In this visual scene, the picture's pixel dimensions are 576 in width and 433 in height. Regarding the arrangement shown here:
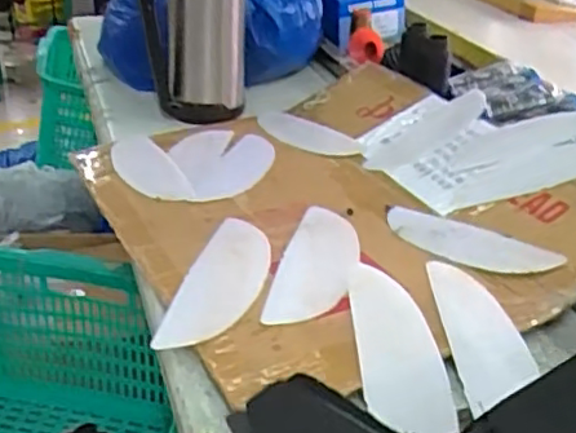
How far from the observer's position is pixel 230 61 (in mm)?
1071

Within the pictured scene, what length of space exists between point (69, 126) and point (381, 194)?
3.866 feet

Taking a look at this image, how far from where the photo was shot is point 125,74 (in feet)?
4.060

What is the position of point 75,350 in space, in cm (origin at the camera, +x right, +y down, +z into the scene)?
(-31.3, 19.7, 109.6)

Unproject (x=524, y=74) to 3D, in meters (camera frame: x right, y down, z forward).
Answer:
(0.332, -0.199, 1.013)

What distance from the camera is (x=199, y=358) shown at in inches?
24.29

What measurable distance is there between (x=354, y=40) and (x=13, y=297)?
68.2 cm

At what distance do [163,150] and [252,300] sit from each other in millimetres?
373

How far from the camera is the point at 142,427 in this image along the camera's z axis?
1.096 meters

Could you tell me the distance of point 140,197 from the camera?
0.868 m

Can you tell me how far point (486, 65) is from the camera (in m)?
1.075

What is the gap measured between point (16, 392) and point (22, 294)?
6.05 inches

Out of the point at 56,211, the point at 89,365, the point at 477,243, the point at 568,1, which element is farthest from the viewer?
the point at 56,211

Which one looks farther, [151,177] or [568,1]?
[568,1]

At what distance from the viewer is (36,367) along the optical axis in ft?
3.609

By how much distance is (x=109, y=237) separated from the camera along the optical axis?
148.7 cm

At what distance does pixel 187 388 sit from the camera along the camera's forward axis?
0.609m

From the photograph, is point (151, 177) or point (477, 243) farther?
point (151, 177)

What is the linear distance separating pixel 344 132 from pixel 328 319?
403mm

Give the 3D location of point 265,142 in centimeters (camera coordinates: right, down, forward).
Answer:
(-3.0, -9.9, 97.8)

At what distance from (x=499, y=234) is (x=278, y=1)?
52.9cm

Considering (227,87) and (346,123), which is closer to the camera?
(346,123)

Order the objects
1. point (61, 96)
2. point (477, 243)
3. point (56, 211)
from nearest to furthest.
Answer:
point (477, 243), point (56, 211), point (61, 96)
